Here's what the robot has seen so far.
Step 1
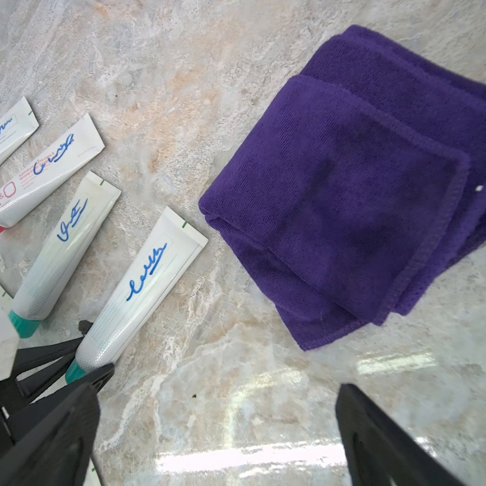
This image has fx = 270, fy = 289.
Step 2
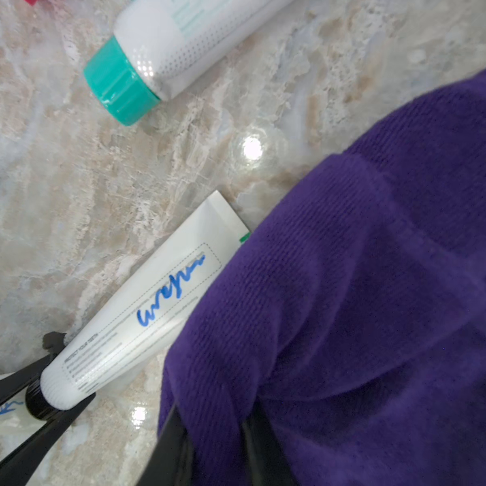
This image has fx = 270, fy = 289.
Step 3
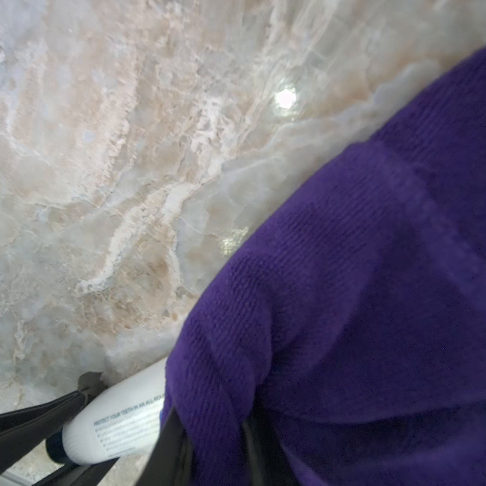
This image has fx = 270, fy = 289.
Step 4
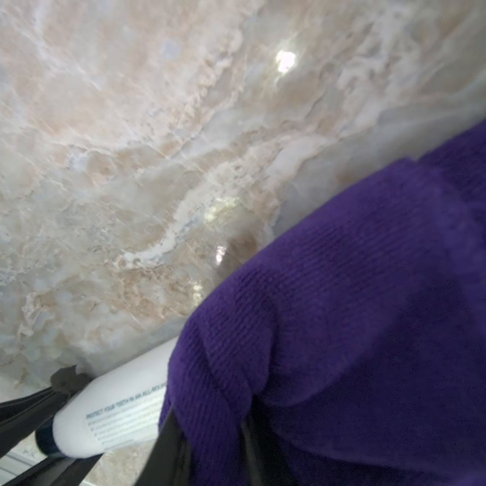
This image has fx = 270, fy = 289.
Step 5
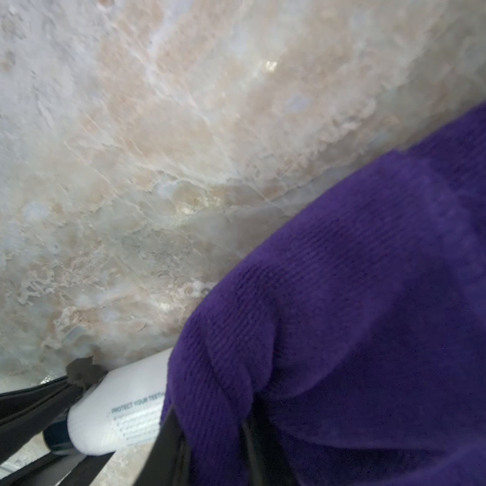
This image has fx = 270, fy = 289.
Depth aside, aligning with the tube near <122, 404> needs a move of 1.8 inches to the left and 0.9 inches down.
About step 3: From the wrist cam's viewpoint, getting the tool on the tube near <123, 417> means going down.
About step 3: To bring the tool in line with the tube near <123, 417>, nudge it left.
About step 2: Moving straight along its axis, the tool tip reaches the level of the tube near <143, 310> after 2.0 inches.
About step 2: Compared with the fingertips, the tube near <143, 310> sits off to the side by 1.7 inches to the left.
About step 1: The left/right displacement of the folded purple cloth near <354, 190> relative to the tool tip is 3.3 inches to the right.
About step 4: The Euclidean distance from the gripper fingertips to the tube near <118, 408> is 2.2 inches.
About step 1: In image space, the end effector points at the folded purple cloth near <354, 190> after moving up.
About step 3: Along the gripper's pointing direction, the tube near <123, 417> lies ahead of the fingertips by 0.9 inches.
